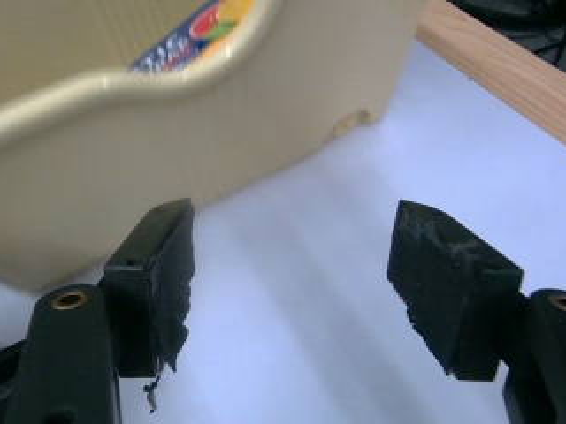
the spot at (455, 60) z-depth: 38.4cm.
the spot at (82, 60) z-depth: 31.3cm.
the spot at (229, 320) z-depth: 25.9cm.
the spot at (473, 382) z-depth: 23.9cm.
the spot at (517, 340) z-depth: 7.1cm.
the spot at (315, 195) z-depth: 30.9cm.
